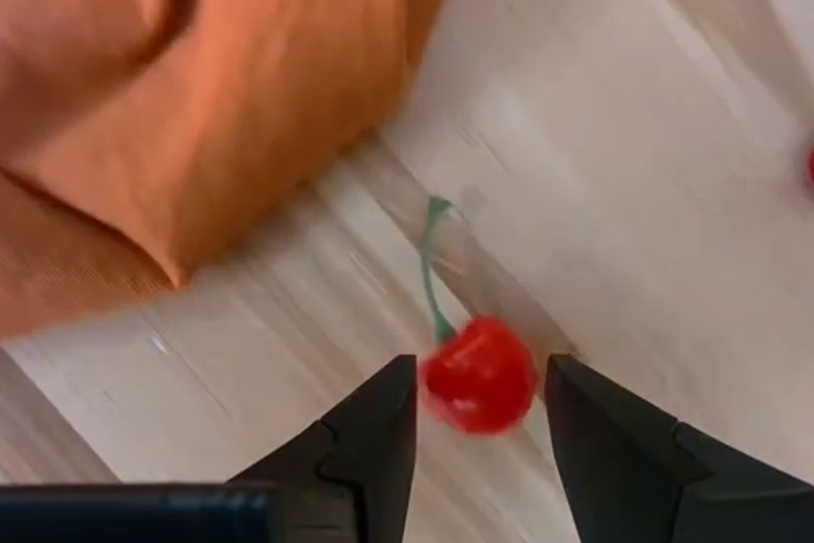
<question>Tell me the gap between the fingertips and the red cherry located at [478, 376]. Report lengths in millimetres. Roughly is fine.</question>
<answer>3 millimetres</answer>
